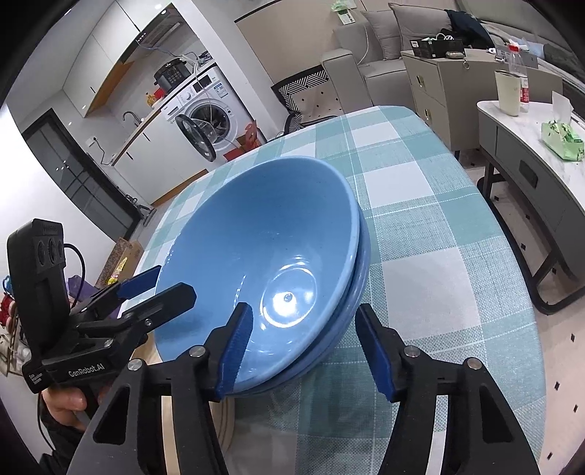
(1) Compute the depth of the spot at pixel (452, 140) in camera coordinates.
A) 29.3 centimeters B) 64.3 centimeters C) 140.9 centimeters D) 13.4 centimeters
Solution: B)
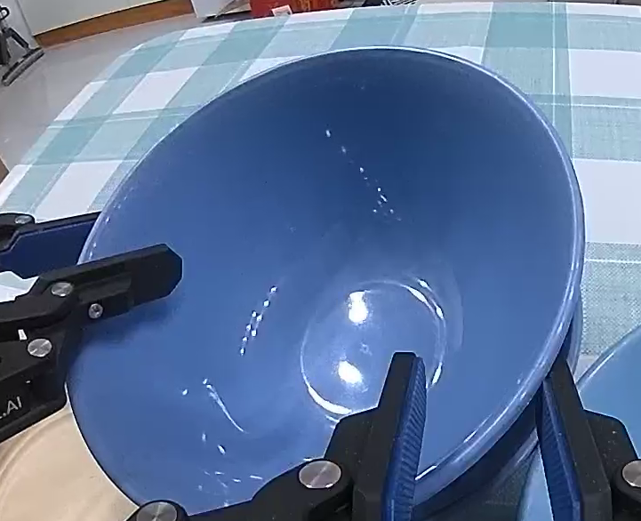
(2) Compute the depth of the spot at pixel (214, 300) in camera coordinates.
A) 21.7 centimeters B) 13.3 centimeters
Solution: A)
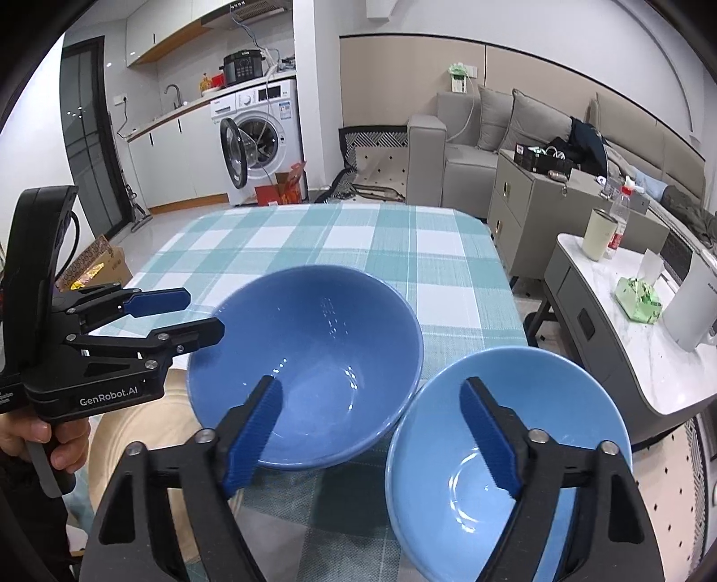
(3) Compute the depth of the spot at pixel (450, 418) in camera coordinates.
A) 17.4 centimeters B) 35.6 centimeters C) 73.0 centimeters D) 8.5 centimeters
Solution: A)
